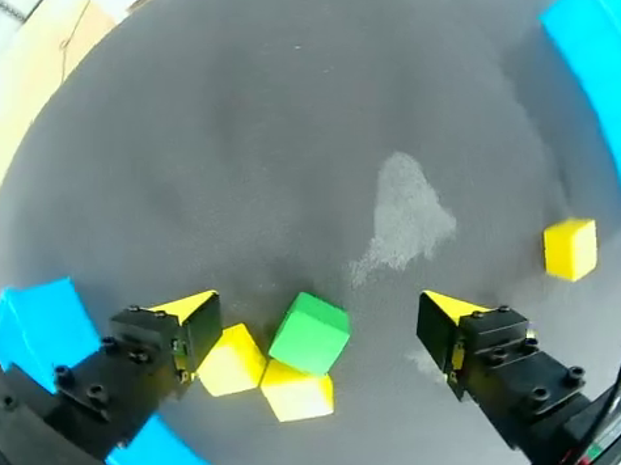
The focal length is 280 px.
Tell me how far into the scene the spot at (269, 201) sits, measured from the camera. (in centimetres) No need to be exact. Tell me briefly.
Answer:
Looks like 15 cm.
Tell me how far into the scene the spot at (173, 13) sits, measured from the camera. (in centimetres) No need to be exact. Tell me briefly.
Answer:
Looks like 14 cm.
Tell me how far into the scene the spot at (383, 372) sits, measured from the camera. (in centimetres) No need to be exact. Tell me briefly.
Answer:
Looks like 15 cm.
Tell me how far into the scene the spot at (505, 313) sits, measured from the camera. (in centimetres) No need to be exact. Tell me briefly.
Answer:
Looks like 7 cm.
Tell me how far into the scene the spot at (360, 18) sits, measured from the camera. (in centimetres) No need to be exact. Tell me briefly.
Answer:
Looks like 13 cm.
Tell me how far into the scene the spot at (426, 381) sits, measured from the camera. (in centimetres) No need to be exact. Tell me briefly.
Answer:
Looks like 15 cm.
